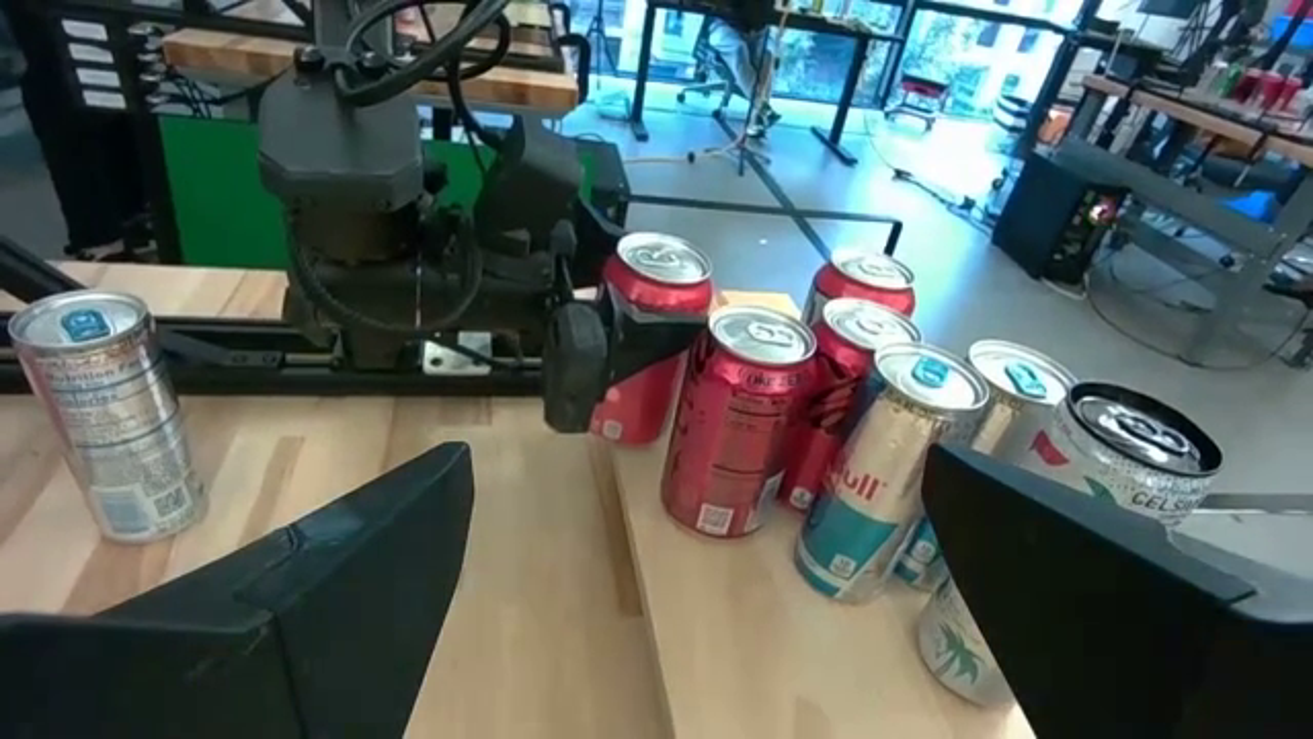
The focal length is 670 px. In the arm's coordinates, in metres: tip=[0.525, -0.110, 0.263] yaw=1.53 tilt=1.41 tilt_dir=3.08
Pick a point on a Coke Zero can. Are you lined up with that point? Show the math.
Coke Zero can: at (858, 327)
Where the gripper would land, going straight down: below the picture
Offset right in the picture ≈ 0.109 m
Offset up in the picture ≈ 0.227 m
Picture right, in the arm's axes = (cos(yaw), sin(yaw)) = (cos(1.53), sin(1.53)) = (0.041, 0.999)
Picture up, in the arm's axes = (-sin(yaw), cos(yaw)) = (-0.999, 0.041)
Move = offset right * picture right + offset up * picture up = 0.109 * (0.041, 0.999) + 0.227 * (-0.999, 0.041) = (-0.222, 0.118) m
New position = tip + move = (0.525, -0.110) + (-0.222, 0.118) = (0.303, 0.008) m
Distance to move = sqrt((-0.222)^2 + 0.118^2) = 0.251 m
Lined up (within 0.02 m)? 0.251 >= 0.02, so no
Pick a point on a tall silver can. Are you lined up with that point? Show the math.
Tall silver can: at (85, 331)
Where the gripper would land, going straight down: below the picture
Offset right in the picture ≈ -0.263 m
Offset up in the picture ≈ 0.187 m
Picture right, in the arm's axes = (cos(yaw), sin(yaw)) = (cos(1.53), sin(1.53)) = (0.041, 0.999)
Picture up, in the arm's axes = (-sin(yaw), cos(yaw)) = (-0.999, 0.041)
Move = offset right * picture right + offset up * picture up = -0.263 * (0.041, 0.999) + 0.187 * (-0.999, 0.041) = (-0.198, -0.255) m
New position = tip + move = (0.525, -0.110) + (-0.198, -0.255) = (0.327, -0.365) m
Distance to move = sqrt((-0.198)^2 + (-0.255)^2) = 0.323 m
Lined up (within 0.02 m)? 0.323 >= 0.02, so no
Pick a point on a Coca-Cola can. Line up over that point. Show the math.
Coca-Cola can: at (749, 358)
Where the gripper would land, going straight down: below the picture
Offset right in the picture ≈ 0.046 m
Offset up in the picture ≈ 0.185 m
Picture right, in the arm's axes = (cos(yaw), sin(yaw)) = (cos(1.53), sin(1.53)) = (0.041, 0.999)
Picture up, in the arm's axes = (-sin(yaw), cos(yaw)) = (-0.999, 0.041)
Move = offset right * picture right + offset up * picture up = 0.046 * (0.041, 0.999) + 0.185 * (-0.999, 0.041) = (-0.183, 0.054) m
New position = tip + move = (0.525, -0.110) + (-0.183, 0.054) = (0.342, -0.056) m
Distance to move = sqrt((-0.183)^2 + 0.054^2) = 0.191 m
Lined up before moving (within 0.02 m)? 0.191 >= 0.02, so no
